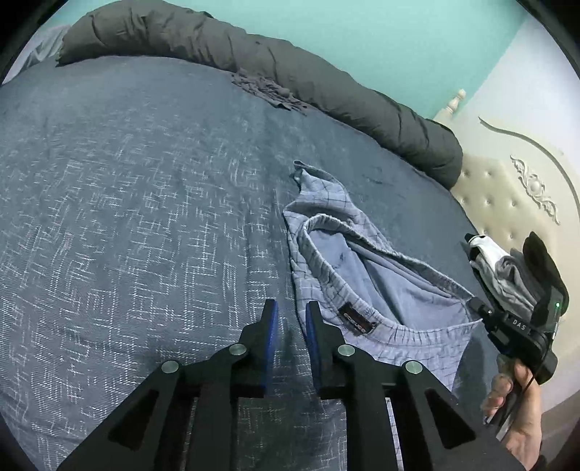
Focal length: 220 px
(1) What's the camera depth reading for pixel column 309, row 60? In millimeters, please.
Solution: 577mm.
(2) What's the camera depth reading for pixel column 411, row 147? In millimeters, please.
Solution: 736mm.
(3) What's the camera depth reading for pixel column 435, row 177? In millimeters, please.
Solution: 834mm.
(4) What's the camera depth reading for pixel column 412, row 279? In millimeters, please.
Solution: 257mm.
